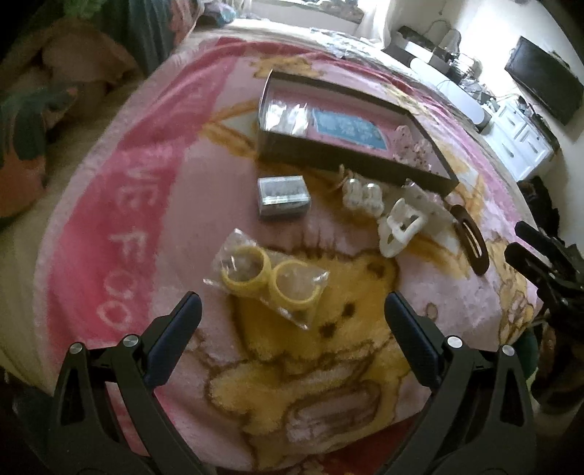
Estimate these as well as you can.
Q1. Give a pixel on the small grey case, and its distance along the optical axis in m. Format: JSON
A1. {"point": [283, 195], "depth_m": 0.191}

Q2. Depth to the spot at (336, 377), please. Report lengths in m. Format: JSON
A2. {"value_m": 0.138}

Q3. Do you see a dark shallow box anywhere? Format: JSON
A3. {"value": true}

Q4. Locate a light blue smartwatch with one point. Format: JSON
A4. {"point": null}

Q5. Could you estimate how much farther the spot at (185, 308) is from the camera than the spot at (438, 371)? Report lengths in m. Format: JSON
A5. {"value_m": 0.035}

